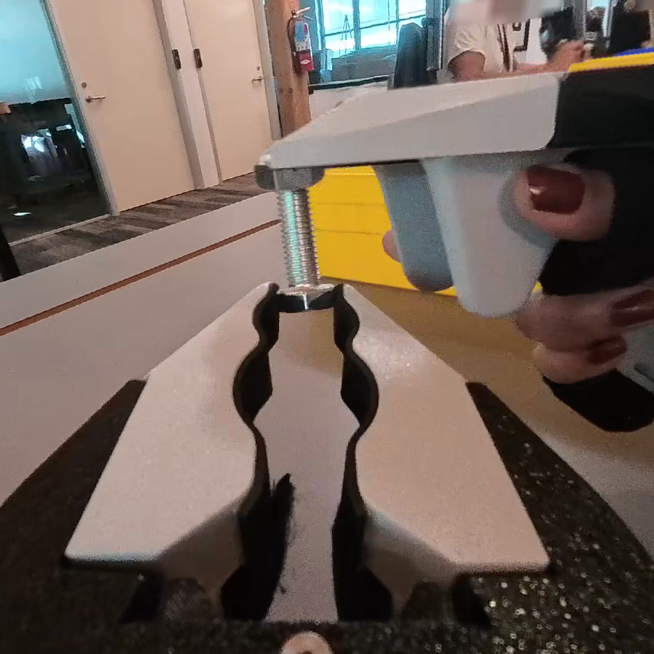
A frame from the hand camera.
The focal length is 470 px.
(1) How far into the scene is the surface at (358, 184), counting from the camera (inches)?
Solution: 15.4
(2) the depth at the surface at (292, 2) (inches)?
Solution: 130.9
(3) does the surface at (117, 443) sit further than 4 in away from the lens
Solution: no
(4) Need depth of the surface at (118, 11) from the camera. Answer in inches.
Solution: 146.2
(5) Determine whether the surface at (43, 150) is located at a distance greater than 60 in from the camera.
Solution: yes
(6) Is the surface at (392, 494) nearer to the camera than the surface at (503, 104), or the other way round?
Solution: surface at (392, 494)
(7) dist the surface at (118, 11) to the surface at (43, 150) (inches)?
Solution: 50.2
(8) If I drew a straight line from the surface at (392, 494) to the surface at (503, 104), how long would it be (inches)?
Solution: 3.4
